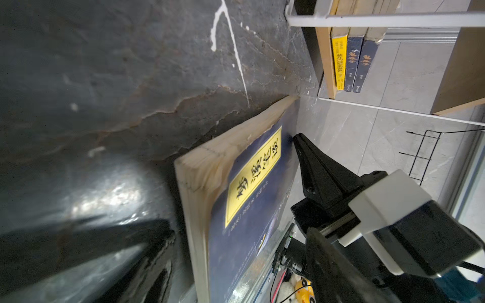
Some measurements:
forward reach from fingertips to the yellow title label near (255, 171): 29mm
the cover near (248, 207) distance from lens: 119mm
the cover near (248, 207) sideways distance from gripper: right 4mm
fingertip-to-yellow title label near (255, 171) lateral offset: right 8mm
